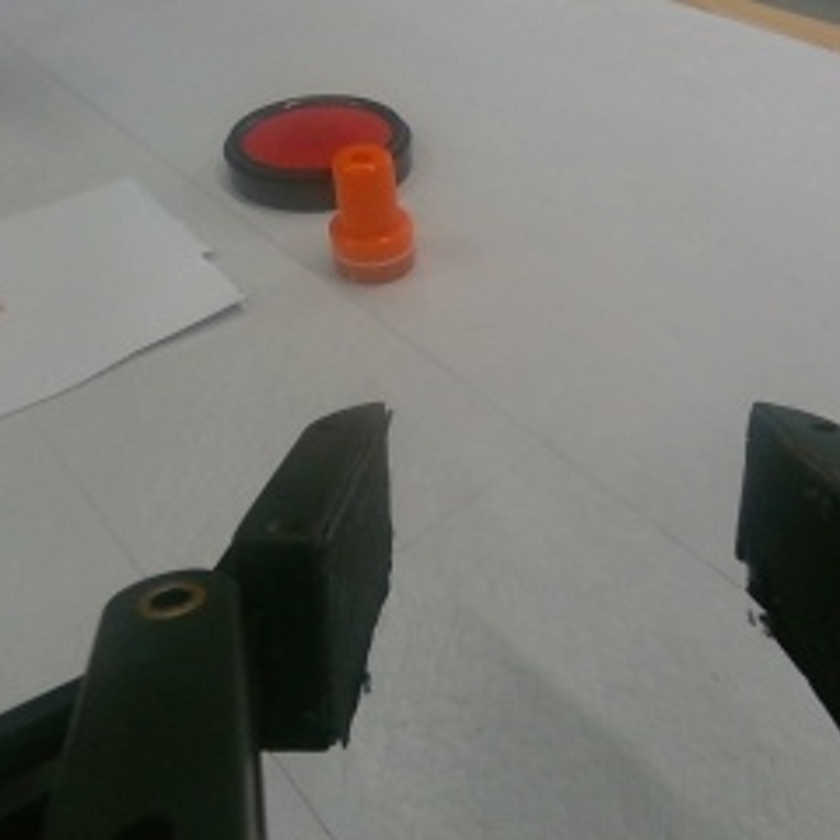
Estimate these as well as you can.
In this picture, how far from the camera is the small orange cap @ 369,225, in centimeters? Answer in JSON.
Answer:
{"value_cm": 22.8}
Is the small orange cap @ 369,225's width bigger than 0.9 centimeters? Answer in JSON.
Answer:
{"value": true}
